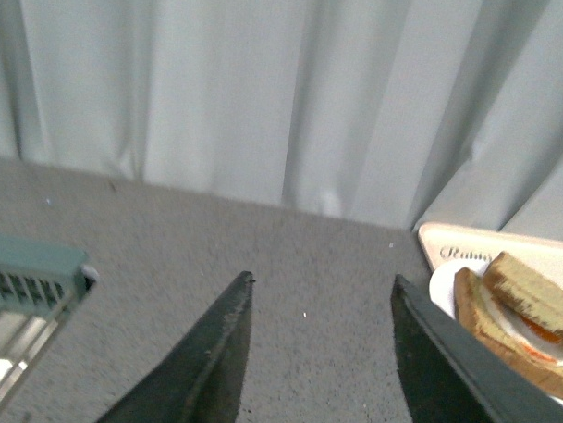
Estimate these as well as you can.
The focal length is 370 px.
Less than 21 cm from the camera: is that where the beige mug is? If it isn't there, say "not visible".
not visible
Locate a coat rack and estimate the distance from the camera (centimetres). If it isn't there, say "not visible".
not visible
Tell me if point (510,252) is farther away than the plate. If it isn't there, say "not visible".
Yes
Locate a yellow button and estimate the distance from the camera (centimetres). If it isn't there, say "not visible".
not visible
